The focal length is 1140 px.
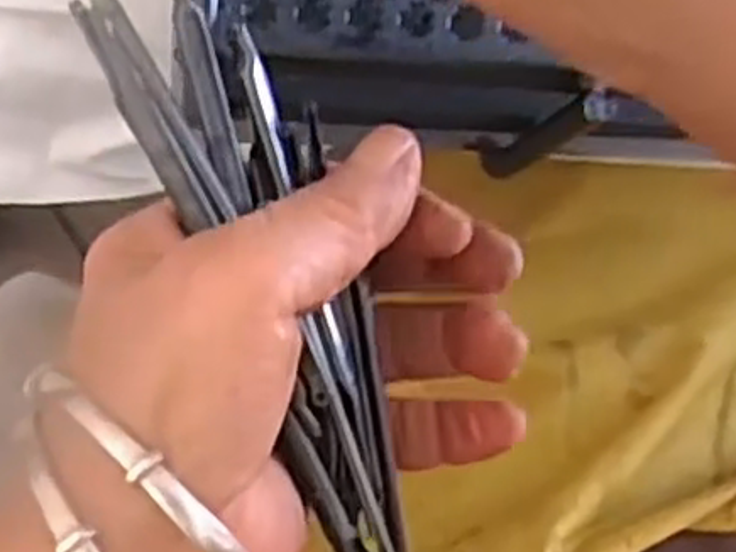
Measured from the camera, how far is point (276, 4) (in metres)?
0.262

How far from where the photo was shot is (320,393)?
0.798 ft

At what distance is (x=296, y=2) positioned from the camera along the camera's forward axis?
26.3 centimetres

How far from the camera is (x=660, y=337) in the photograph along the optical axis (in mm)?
376

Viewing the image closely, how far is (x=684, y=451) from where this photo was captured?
375 mm

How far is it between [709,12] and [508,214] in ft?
0.781

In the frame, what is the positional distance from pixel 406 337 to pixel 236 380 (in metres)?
0.071

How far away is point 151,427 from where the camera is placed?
0.202m

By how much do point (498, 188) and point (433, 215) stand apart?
156 mm

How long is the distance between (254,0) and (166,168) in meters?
0.051

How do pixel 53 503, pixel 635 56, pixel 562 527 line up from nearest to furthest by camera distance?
1. pixel 635 56
2. pixel 53 503
3. pixel 562 527

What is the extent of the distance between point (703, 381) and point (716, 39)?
0.749ft

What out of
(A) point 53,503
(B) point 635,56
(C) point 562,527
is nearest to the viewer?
(B) point 635,56

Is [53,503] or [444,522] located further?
[444,522]

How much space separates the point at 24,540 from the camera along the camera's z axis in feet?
0.649

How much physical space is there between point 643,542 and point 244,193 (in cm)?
17.4

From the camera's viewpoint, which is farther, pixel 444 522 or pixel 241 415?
pixel 444 522

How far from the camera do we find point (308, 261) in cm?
22.3

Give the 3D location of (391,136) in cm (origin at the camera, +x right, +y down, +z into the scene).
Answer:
(0.5, -3.0, 24.7)

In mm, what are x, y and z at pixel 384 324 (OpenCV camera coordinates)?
(4, 12, 272)

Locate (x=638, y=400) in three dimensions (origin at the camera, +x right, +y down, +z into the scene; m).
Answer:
(0.086, 0.040, 0.373)

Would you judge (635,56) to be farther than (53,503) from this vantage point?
No

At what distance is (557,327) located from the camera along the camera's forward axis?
0.382 meters
